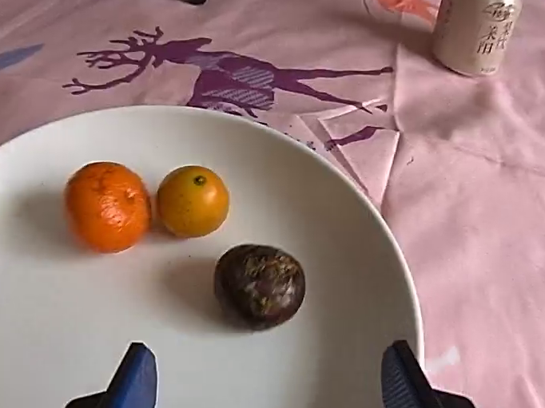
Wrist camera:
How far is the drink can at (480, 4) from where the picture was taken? 32.2cm
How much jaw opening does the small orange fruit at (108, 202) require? 4.0cm
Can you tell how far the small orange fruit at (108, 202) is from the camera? 22.4cm
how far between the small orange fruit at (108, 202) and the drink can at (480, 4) 30.1cm
